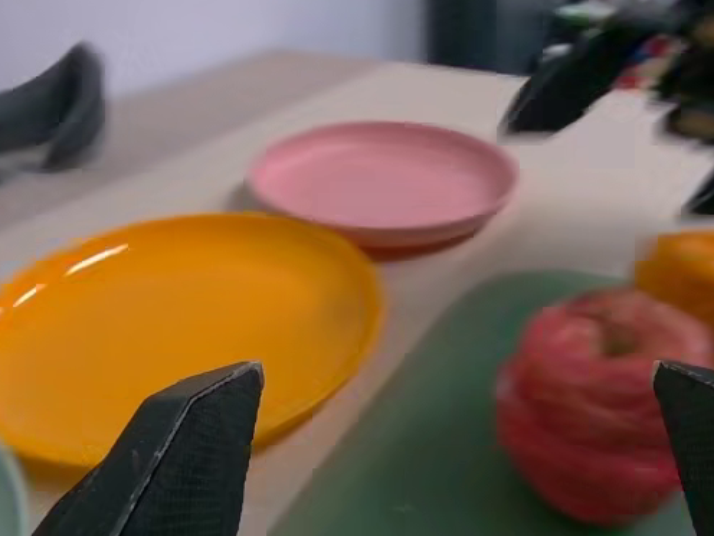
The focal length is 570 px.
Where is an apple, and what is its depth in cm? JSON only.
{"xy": [582, 431], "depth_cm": 17.0}
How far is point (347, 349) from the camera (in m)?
0.270
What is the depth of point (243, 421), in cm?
9.2
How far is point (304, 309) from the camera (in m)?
0.306
